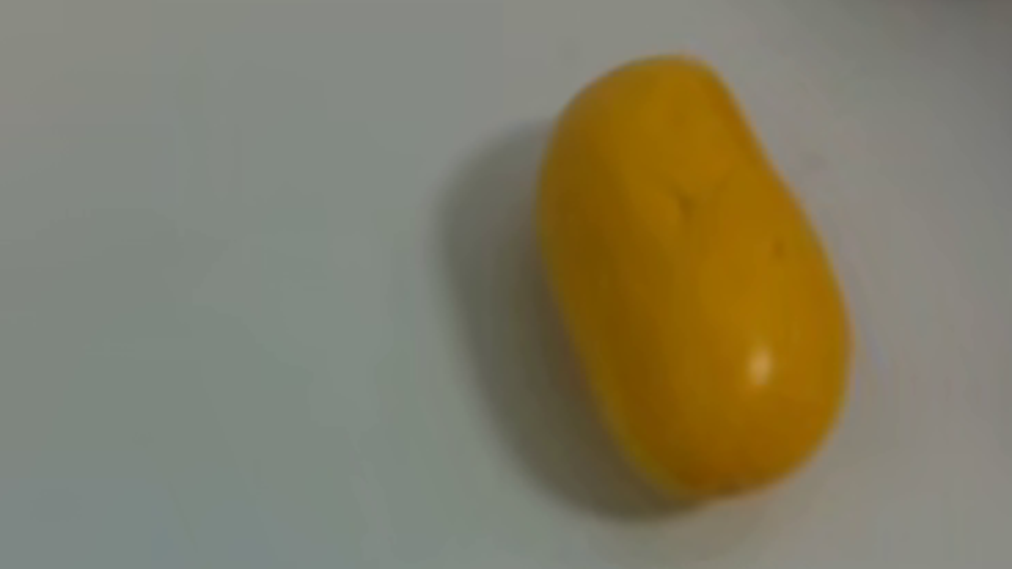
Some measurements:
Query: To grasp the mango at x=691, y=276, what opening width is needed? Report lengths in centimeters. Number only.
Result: 5.8
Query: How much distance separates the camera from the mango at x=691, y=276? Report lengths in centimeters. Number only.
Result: 35.9
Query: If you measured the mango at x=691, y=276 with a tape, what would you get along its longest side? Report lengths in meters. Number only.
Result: 0.103
